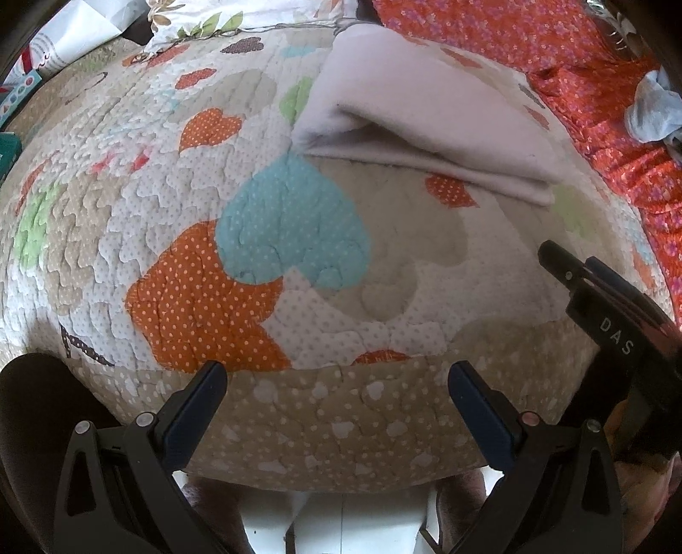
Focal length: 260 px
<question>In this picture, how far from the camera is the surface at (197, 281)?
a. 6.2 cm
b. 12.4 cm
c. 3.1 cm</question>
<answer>b</answer>
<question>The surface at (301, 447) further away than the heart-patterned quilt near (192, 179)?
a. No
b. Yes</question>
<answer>a</answer>
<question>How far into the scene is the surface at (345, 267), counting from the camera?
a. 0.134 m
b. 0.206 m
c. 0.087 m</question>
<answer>a</answer>
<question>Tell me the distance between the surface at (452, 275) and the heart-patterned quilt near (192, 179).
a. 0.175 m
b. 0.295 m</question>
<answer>a</answer>
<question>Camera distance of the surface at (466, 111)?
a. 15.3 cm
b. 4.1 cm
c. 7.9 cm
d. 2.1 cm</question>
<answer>a</answer>
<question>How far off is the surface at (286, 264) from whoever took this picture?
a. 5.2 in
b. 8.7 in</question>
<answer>a</answer>
